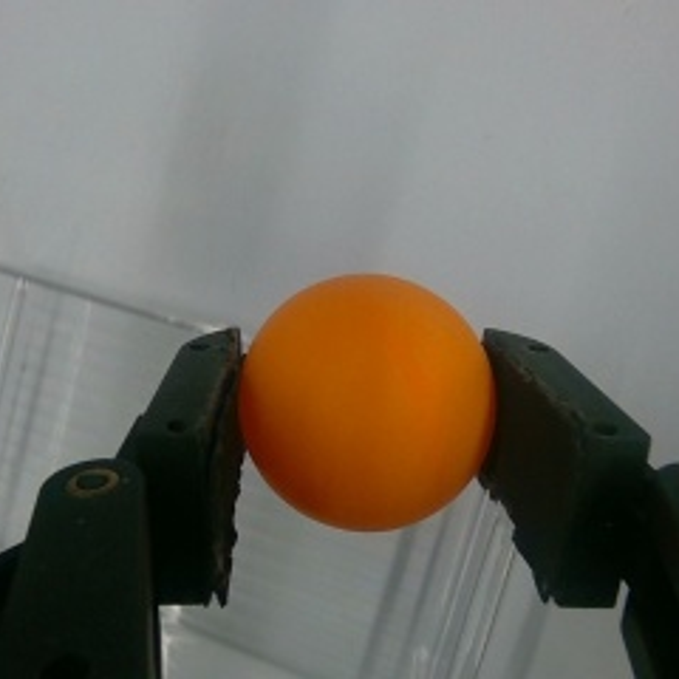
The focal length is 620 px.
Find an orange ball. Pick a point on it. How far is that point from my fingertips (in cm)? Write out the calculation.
Where the fingertips would meet: pixel (360, 380), depth ~ 11.4 cm
Orange ball: pixel (369, 389), depth ~ 7.6 cm
Ahead = object depth - fingertip depth = 7.6 - 11.4 = -3.8 cm
Right of the fingertips ~ -0.2 cm
Down from the fingertips ~ -0.1 cm
Distance = sqrt(ahead**2 + right**2 + down**2) = sqrt((-3.8)**2 + (-0.2)**2 + (-0.1)**2) = 3.8 cm
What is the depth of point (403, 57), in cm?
27.6
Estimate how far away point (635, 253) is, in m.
0.26
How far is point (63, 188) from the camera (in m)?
0.32
